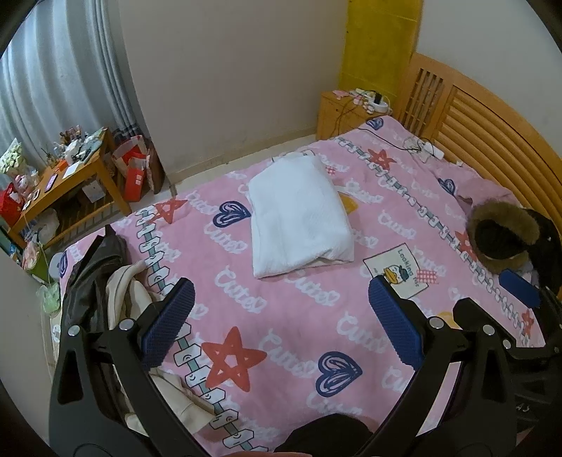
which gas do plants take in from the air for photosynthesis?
carbon dioxide

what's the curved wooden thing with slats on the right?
a headboard

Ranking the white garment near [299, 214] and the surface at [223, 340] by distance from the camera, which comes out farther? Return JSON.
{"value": "white garment near [299, 214]"}

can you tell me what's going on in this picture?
a robot gripper is over a bed with a pink patterned cover, with a folded white cloth lying in the middle and more clothes along the side.

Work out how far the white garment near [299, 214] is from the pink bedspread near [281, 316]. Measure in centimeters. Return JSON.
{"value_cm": 27.2}

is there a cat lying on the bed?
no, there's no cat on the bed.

